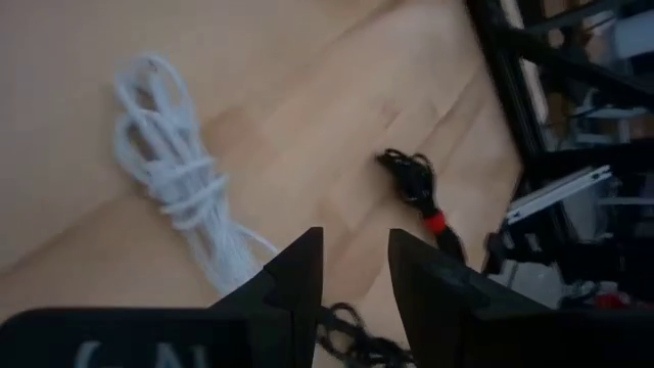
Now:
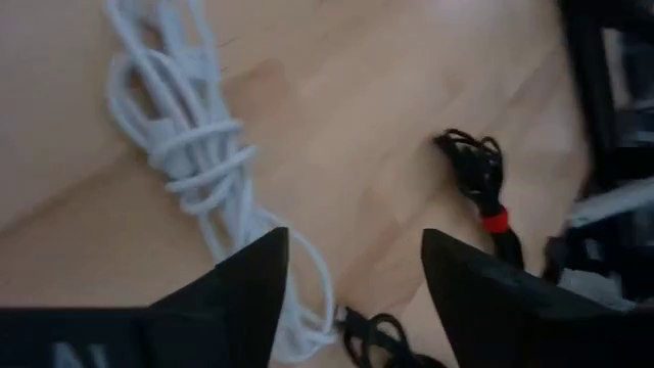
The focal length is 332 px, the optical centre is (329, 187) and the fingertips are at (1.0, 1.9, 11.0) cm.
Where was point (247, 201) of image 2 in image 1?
[224, 217]
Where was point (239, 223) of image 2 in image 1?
[219, 235]
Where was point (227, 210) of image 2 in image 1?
[208, 225]
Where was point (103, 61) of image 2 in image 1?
[108, 121]
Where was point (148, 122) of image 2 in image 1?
[146, 163]
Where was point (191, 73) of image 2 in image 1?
[177, 124]
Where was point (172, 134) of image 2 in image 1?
[165, 171]
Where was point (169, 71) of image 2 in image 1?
[161, 125]
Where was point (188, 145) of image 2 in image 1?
[178, 178]
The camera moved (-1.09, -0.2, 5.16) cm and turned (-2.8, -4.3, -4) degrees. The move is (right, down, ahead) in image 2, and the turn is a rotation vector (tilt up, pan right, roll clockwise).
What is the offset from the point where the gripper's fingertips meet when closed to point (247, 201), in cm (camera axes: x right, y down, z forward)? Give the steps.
In image 1: (224, 217)
Lens distortion: small
Corrected for the turn = (224, 217) rotated by (2.8, 4.3, 4) degrees = (250, 194)
Shift in y = 194 - 201 = -7 px, too small to triangulate
Estimated depth ≈ 14.7 cm
Right of the camera = (x - centre x) · depth / focal length = (247 - 329) · 14.7 / 332 = -3.6 cm
Down from the camera = (y - centre y) · depth / focal length = (201 - 187) · 14.7 / 332 = 0.6 cm
From the fingertips = (right, down, depth) - fingertips = (-3.6, 0.6, 14.7) - (1.0, 1.9, 11.0) = (-4.6, -1.3, 3.7) cm
Would closing now pinch that exact spot? no
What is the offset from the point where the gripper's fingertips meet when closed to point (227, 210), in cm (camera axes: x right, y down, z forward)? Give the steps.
In image 1: (208, 225)
Lens distortion: small, but the shift is too small to rely on once the turn is undone
Estimated depth ≈ 14.7 cm
Right of the camera = (x - centre x) · depth / focal length = (227 - 329) · 14.7 / 332 = -4.5 cm
Down from the camera = (y - centre y) · depth / focal length = (210 - 187) · 14.7 / 332 = 1.0 cm
From the fingertips = (right, down, depth) - fingertips = (-4.5, 1.0, 14.7) - (1.0, 1.9, 11.0) = (-5.5, -0.9, 3.7) cm
Would closing now pinch that exact spot? no
